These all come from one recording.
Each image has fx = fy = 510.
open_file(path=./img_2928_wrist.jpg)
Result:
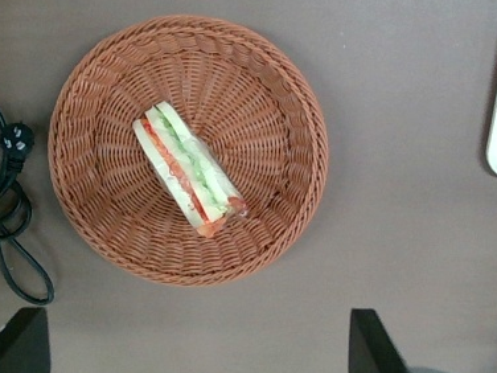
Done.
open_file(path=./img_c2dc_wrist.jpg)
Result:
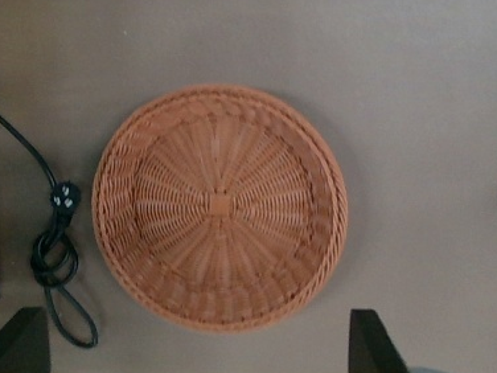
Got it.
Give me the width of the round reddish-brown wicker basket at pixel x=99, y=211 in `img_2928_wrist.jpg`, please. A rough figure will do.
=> 291 millimeters
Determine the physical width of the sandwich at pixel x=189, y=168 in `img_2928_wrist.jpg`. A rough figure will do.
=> 52 millimeters
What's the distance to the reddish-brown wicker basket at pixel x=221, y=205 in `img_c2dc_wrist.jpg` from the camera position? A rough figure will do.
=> 624 millimeters
